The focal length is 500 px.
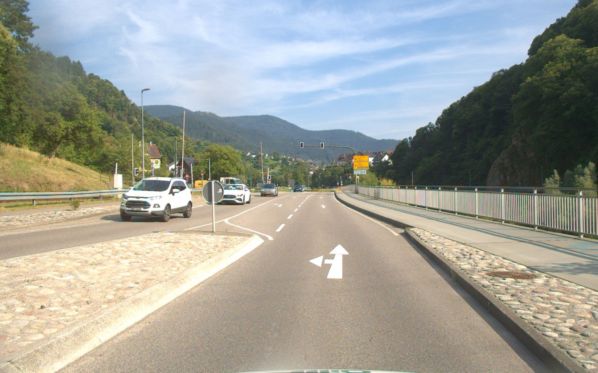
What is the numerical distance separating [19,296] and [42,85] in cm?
5004

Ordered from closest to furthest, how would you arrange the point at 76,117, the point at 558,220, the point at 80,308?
the point at 80,308 → the point at 558,220 → the point at 76,117

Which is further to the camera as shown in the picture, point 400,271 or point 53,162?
point 53,162

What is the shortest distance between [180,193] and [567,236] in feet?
45.7

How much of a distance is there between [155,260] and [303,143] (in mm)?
65639

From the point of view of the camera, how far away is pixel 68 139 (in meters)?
59.7

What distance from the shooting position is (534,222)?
1489cm

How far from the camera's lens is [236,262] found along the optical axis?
31.3ft

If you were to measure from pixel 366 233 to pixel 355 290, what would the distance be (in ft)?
28.3

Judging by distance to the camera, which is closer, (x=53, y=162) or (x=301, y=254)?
(x=301, y=254)

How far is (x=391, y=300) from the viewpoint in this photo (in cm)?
667

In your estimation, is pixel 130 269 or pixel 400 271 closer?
pixel 130 269

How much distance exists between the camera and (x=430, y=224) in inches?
676

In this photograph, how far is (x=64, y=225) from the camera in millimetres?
16251

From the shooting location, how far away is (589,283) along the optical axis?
283 inches

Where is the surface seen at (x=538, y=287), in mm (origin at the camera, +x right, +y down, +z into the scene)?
(3193, 1348, 6853)

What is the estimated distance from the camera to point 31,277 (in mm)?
6553

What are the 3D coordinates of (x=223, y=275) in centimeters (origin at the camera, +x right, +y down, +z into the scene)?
(-128, 140, 800)

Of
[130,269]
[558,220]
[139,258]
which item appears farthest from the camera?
[558,220]

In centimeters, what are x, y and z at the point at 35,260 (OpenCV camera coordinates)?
(-434, 118, 815)

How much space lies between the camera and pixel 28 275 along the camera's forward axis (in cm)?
664

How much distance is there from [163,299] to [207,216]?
16.0m

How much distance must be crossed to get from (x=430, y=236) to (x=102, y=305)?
9.71 m
